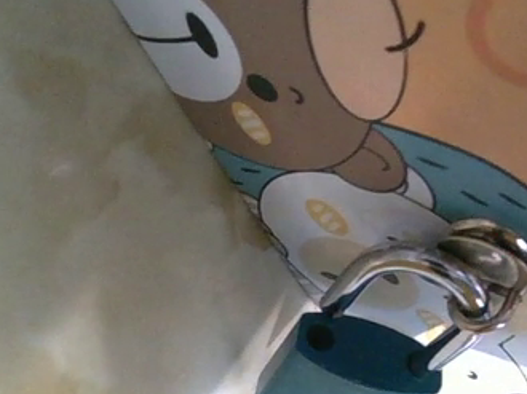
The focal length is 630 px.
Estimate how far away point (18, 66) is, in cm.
6.6
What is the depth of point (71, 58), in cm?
7.1
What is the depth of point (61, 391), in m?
0.079
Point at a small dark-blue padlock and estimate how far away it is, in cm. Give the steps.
Position in the image: (345, 377)
Edge pixels: (323, 311), (436, 391)
Span in pixels = √((436 − 323)² + (391 − 311)²) = 138 px
Real span ≈ 2.1 cm
Distance = focal length × real span / span in pixels = 630 × 2.1 / 138 = 9.6 cm
